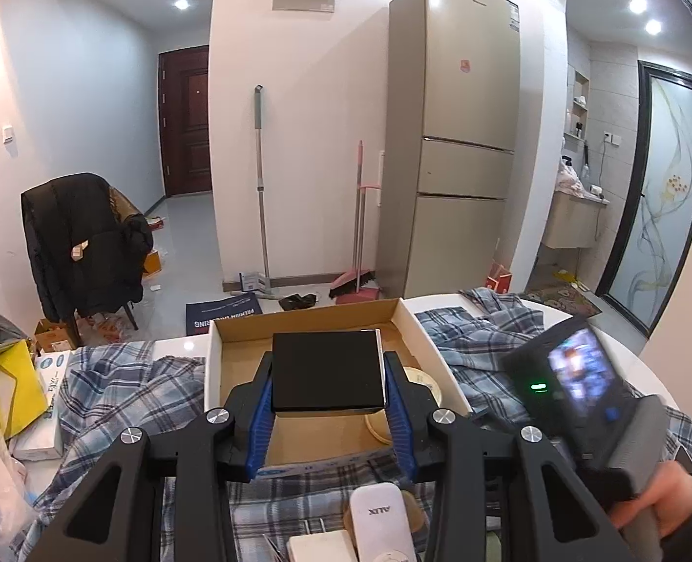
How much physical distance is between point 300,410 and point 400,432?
1.33 inches

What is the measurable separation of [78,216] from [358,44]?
62.55 inches

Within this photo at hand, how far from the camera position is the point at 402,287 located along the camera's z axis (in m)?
1.510

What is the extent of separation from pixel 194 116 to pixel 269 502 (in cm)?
429.1

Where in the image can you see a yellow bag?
(4, 385)

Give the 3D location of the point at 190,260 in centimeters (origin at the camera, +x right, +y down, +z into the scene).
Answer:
(-118.9, -15.5, 207.8)

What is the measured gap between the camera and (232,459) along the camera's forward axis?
0.062m

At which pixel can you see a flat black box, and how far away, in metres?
(325, 351), 0.105 metres

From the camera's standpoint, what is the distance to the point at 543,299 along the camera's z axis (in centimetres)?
191.3

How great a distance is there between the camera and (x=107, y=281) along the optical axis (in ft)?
3.292

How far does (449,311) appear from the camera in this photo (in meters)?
0.458

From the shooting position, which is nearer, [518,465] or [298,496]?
[518,465]

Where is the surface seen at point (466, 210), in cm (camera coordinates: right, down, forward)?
(57.0, -33.3, 131.4)

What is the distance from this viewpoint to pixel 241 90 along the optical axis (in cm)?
123.0

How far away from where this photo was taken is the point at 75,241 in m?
0.882

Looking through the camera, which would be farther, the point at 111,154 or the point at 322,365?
the point at 111,154

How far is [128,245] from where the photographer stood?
106.1 centimetres

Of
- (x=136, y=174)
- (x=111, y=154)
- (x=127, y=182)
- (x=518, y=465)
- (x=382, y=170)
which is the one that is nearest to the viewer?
(x=518, y=465)

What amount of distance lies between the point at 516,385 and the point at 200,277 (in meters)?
2.054

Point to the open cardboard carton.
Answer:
[220, 367]
